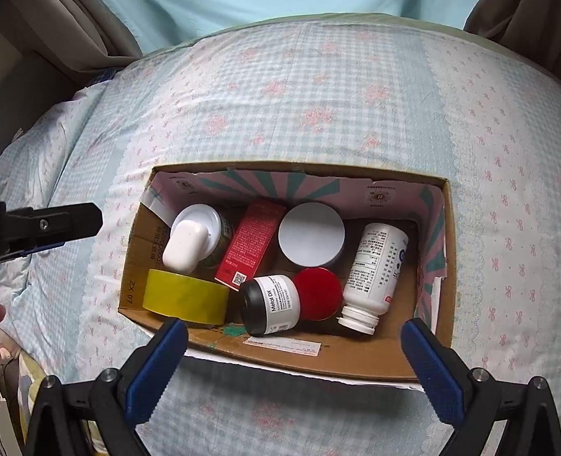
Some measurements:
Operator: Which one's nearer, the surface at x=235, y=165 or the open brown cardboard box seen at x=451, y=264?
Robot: the open brown cardboard box seen at x=451, y=264
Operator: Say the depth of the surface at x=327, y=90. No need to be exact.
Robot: about 14 inches
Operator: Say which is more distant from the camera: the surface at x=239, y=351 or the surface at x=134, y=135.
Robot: the surface at x=134, y=135
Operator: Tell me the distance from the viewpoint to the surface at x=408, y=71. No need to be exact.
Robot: about 13 inches
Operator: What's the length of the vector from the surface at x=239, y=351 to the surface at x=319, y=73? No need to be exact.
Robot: about 17 inches
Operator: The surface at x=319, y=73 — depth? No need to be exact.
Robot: about 15 inches
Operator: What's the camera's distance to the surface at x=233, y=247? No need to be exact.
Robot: about 11 inches
